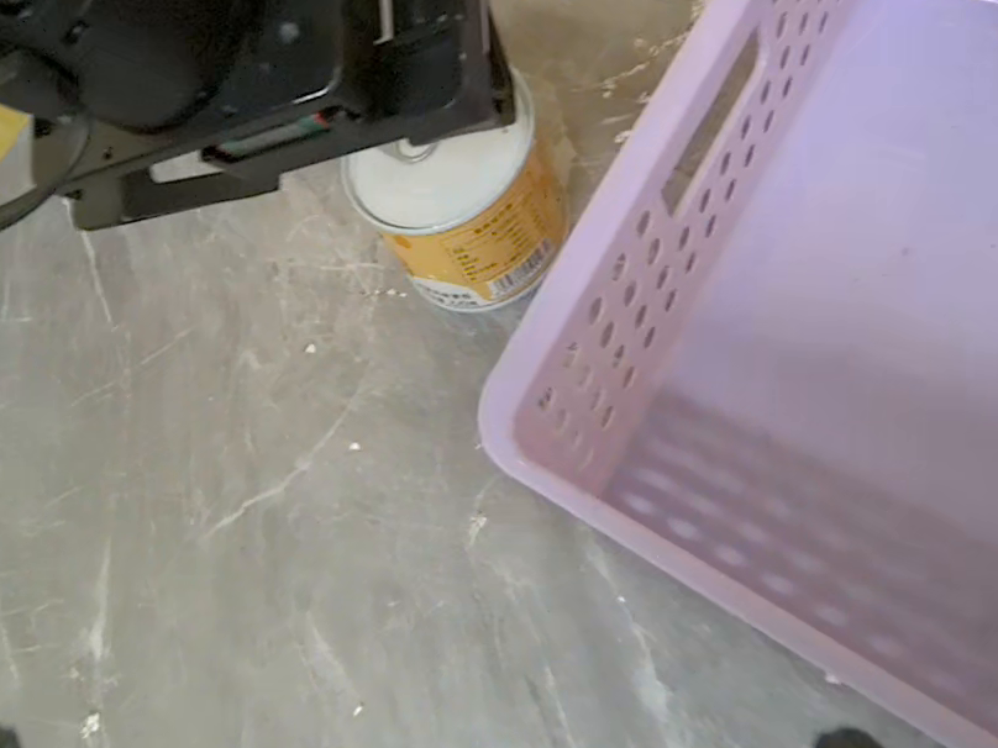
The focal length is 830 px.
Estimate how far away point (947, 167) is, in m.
0.293
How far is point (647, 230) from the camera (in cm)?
26.0
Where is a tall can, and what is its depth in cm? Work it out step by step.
Location: (467, 207)
Edge pixels: (392, 249), (553, 166)
Size in the image = √((553 − 392)² + (249 − 166)²) = 181 px
Real size ≈ 6.6 cm
Distance from the camera = focal length × real size ÷ size in the image = 830 × 6.6 ÷ 181 = 30.3 cm
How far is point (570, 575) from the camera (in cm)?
28.1
